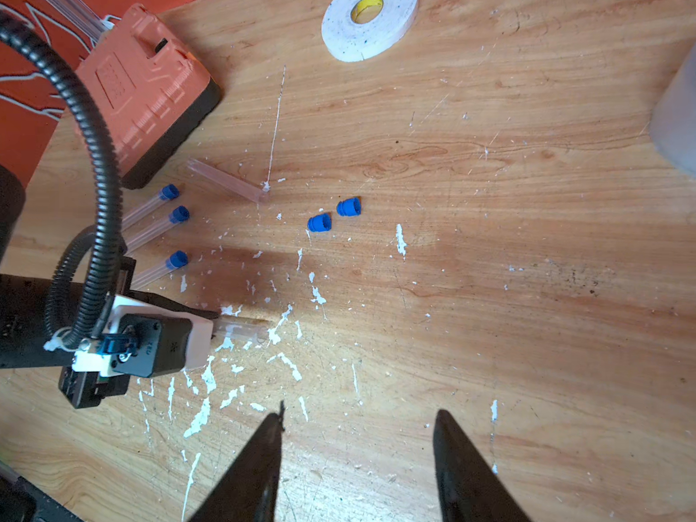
If the blue stopper at <318, 223> were exchanged with the test tube at <179, 215>, would the blue stopper at <318, 223> have to travel leftward in the camera's view?
[A] no
[B] yes
Answer: B
Trimming the picture from its left side, which would disappear sooner: the blue stopper at <318, 223> or the test tube at <179, 215>?
[A] the test tube
[B] the blue stopper
Answer: A
